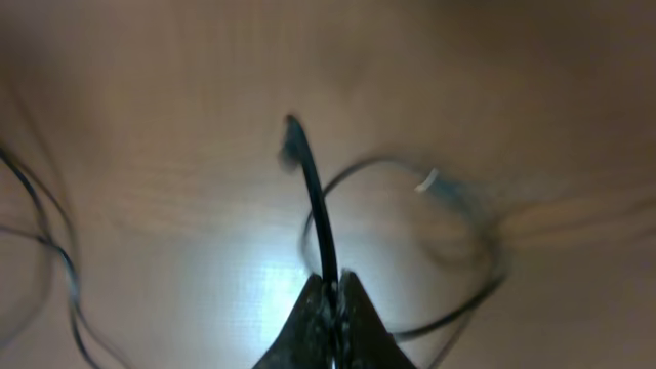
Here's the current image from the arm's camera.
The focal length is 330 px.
The spot at pixel <387, 237> sits 28 cm from the camera.
The range from the camera to the spot at pixel <574, 27> is 24 cm.
The spot at pixel <464, 193> lies at roughly 27 cm from the camera.
The camera depth at the spot at pixel <200, 174> is 29 cm.
